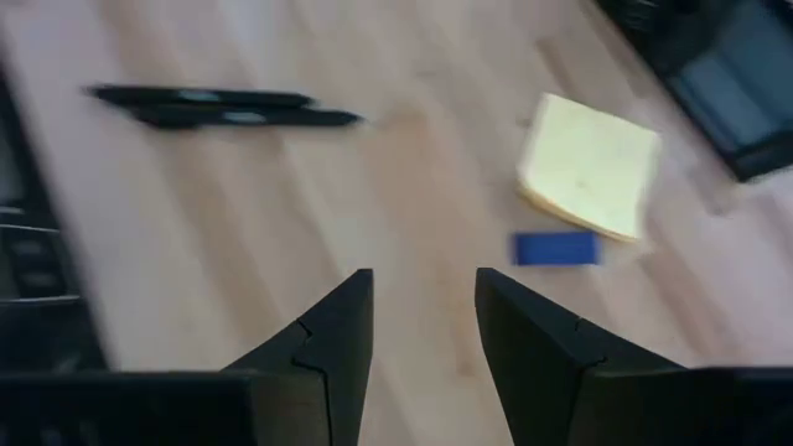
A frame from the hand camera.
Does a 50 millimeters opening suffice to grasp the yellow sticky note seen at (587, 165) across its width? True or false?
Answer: false
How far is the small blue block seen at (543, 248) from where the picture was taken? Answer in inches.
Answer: roughly 9.2 inches
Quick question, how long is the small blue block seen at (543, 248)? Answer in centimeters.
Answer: roughly 4.9 centimeters
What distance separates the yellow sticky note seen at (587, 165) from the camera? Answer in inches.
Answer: roughly 9.7 inches
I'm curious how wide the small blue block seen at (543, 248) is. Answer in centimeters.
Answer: roughly 1.9 centimeters
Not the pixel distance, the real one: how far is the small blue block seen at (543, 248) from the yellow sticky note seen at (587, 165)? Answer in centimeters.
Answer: roughly 6.1 centimeters
